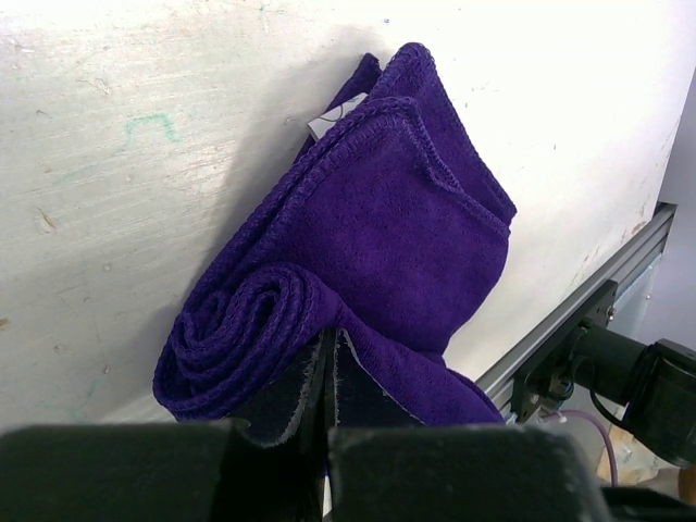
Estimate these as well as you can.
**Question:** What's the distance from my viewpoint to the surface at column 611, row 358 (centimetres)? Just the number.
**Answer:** 38.4

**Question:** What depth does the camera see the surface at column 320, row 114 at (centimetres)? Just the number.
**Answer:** 15.2

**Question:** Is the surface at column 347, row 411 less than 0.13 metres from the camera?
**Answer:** Yes

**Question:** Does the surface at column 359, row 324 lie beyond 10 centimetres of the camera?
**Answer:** Yes

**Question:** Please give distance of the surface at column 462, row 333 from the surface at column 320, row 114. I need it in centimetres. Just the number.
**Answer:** 18.4

